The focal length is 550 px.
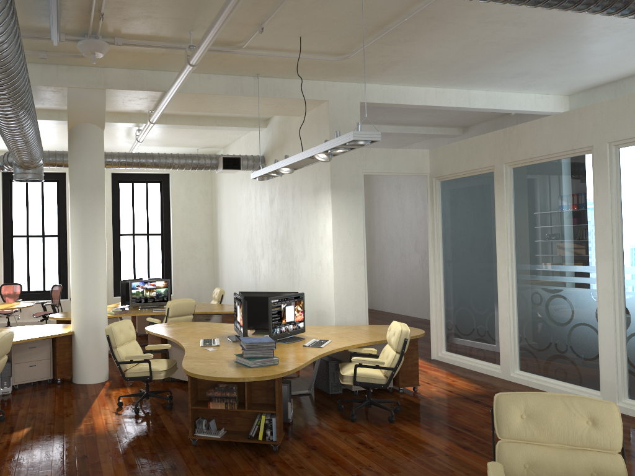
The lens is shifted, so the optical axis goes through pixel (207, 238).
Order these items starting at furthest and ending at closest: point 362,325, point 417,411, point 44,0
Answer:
point 362,325, point 417,411, point 44,0

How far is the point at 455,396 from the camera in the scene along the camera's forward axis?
22.0ft

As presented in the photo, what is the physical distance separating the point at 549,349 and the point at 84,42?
6830 mm

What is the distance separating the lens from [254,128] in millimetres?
11140

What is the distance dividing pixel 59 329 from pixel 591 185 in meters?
7.10

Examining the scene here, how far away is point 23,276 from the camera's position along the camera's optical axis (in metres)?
20.2

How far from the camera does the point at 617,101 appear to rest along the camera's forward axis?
19.4 ft

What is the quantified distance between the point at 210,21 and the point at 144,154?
15.4 ft

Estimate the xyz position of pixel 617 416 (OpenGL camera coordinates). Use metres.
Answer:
(2.19, -0.96, -2.94)

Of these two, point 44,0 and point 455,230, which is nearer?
point 44,0

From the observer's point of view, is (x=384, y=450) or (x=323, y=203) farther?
(x=323, y=203)

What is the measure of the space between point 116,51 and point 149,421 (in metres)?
4.56

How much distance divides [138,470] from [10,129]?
4090mm

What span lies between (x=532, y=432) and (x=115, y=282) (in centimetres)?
1235

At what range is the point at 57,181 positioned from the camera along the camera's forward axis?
1446 centimetres

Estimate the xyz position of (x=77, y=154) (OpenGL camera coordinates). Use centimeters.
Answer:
(-185, 119, -785)

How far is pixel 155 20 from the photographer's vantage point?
612 cm

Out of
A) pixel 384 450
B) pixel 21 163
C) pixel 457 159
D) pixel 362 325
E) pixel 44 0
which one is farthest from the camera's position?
pixel 21 163

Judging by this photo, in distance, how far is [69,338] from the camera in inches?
312

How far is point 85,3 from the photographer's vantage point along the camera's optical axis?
18.6 feet

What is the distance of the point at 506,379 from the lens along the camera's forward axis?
749 cm

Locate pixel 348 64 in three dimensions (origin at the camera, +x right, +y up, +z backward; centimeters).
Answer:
(199, 245, -776)

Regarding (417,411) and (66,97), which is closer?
(417,411)
